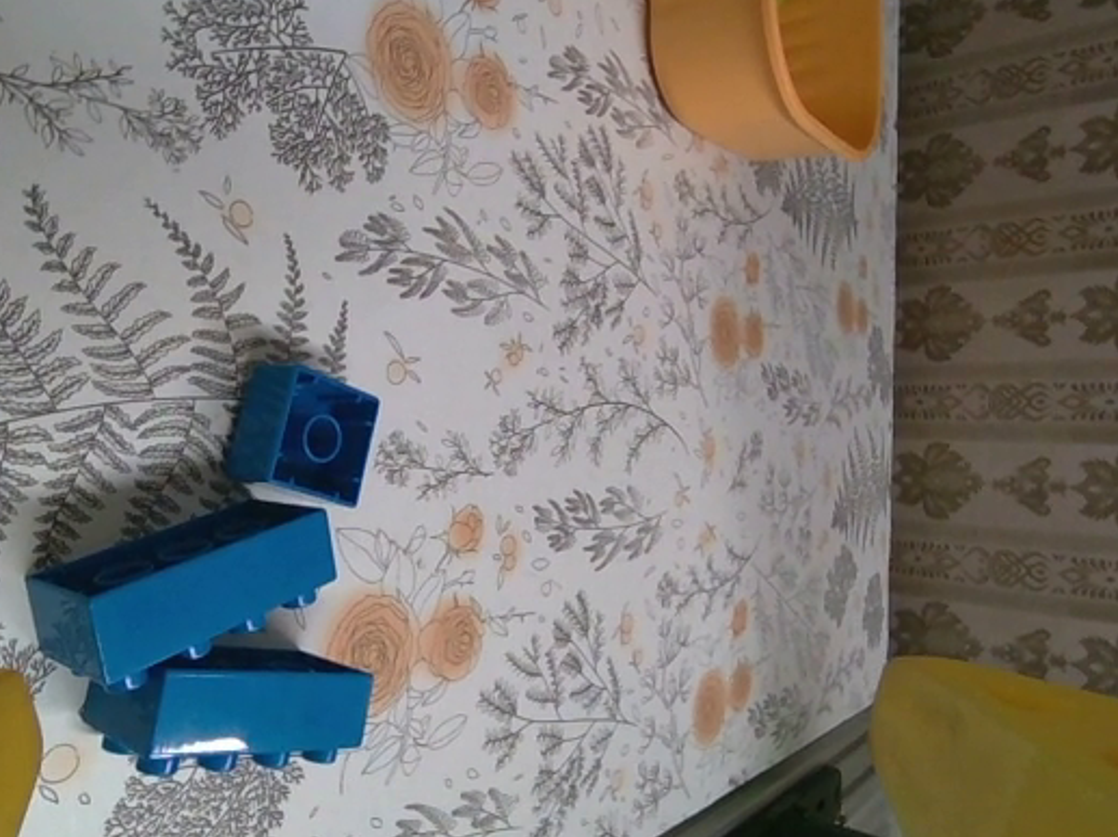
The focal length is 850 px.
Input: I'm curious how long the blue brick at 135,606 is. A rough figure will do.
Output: It comes to about 7 centimeters.
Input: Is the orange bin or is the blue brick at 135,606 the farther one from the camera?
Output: The more distant is the orange bin.
